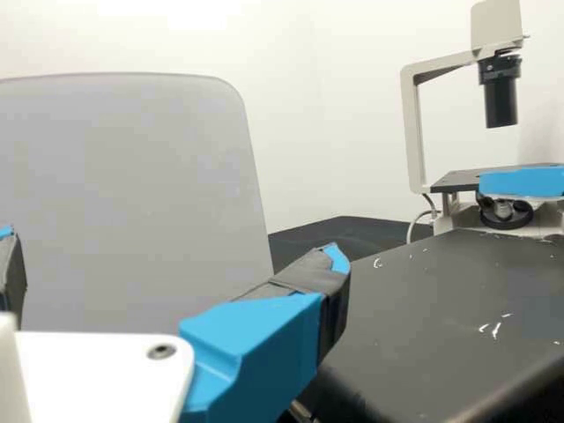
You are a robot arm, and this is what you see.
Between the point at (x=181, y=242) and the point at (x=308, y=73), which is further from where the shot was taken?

The point at (x=308, y=73).

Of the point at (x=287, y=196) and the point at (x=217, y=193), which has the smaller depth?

The point at (x=217, y=193).

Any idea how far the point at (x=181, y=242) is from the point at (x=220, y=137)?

106 millimeters.

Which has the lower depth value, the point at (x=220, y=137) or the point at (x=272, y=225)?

The point at (x=220, y=137).

